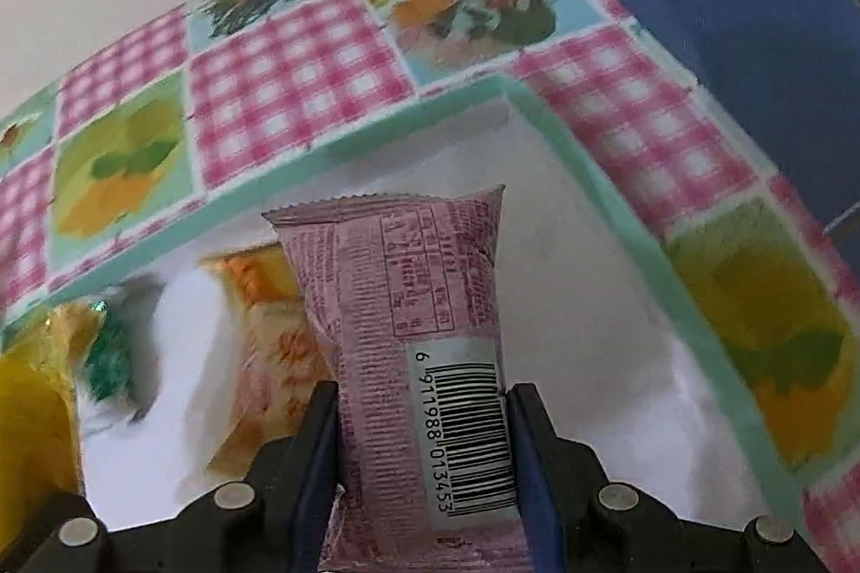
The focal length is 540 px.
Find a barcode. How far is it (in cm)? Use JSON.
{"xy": [469, 389], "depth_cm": 10.6}
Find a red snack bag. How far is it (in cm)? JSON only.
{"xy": [397, 276], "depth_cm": 11.7}
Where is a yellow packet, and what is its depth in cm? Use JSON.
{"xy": [281, 362], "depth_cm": 16.5}
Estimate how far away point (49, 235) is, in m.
0.286
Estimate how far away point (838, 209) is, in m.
0.191
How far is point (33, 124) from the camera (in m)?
0.347
